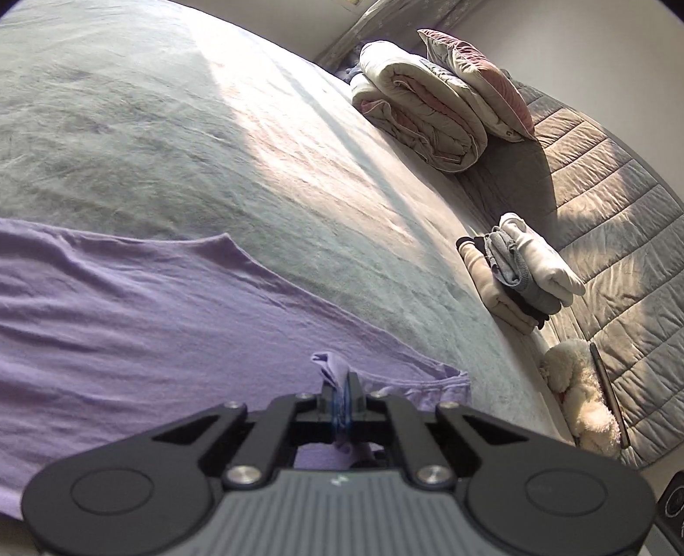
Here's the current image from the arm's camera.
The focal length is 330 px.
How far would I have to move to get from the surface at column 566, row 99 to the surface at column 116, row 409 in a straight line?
approximately 1711 mm

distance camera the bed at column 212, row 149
approximately 308 mm

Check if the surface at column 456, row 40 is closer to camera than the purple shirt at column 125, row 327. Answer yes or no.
no

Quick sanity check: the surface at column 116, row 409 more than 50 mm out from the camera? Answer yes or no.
yes

